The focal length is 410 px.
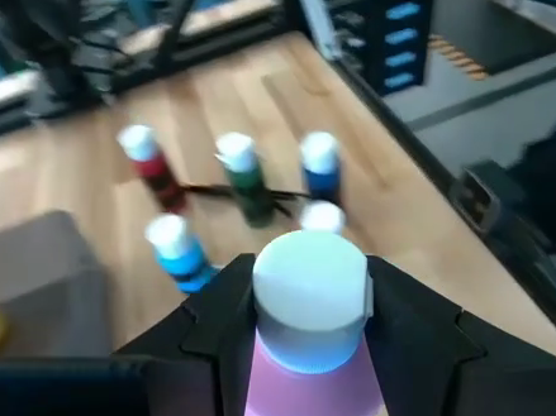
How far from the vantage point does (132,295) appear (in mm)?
382

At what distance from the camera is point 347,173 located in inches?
16.93

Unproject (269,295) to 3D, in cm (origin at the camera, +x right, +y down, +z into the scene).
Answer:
(-0.2, 1.9, 8.7)

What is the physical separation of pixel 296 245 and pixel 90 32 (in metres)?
0.689

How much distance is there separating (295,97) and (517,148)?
125.3cm

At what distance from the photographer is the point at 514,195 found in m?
0.314

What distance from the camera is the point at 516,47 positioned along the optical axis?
6.034ft

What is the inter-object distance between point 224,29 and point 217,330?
658mm

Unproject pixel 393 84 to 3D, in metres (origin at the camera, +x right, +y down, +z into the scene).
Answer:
(0.210, -0.226, 0.750)

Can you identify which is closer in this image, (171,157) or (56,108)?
(171,157)

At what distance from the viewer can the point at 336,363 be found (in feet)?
0.305

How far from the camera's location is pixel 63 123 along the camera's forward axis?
1.947ft

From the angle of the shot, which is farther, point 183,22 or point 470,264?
point 183,22

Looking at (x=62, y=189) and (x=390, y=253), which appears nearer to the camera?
(x=390, y=253)

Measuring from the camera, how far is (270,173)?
451 mm

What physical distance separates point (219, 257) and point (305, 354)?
0.311 meters

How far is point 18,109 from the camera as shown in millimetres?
615

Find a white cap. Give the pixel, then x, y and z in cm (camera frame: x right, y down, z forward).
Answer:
(308,311), at (0.6, 2.1, 8.5)
